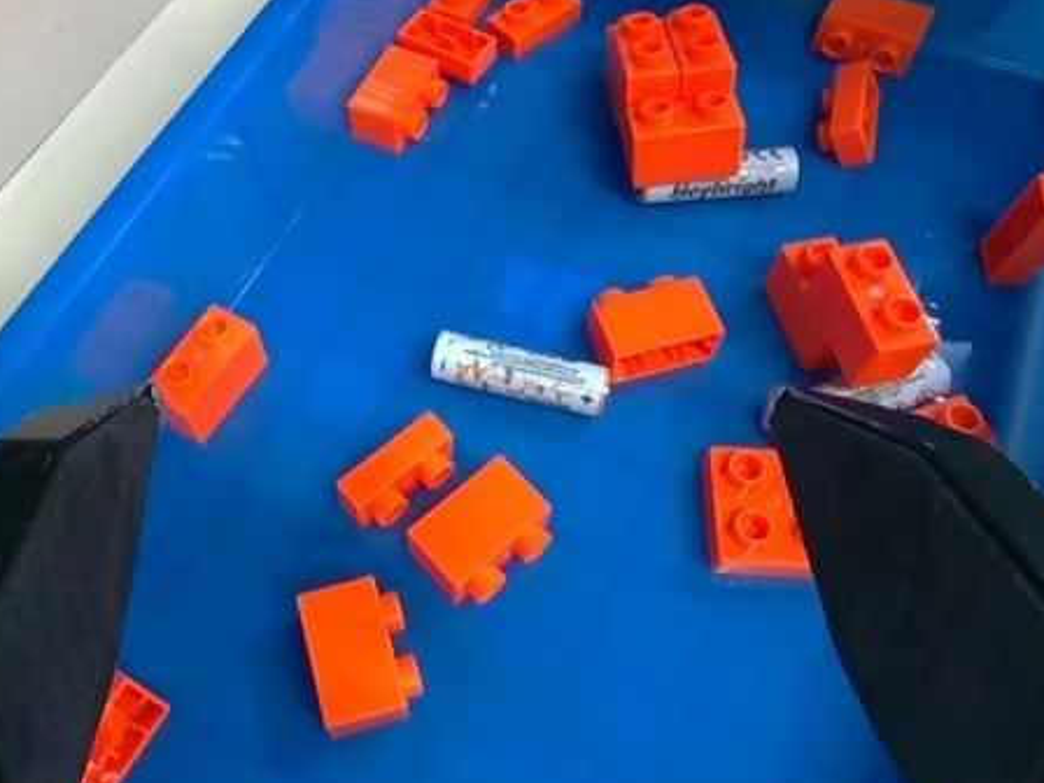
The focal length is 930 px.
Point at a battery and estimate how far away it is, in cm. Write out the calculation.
Location: (518, 374)
Edge pixels: (431, 354), (609, 393)
Span in the image = √((609 − 431)² + (393 − 354)²) = 182 px
Real span ≈ 4.5 cm
Depth = focal length × real span ÷ span in the image = 930 × 4.5 ÷ 182 = 23.0 cm
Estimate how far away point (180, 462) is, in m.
0.237
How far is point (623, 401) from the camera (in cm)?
24.0
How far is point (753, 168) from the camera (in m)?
0.263
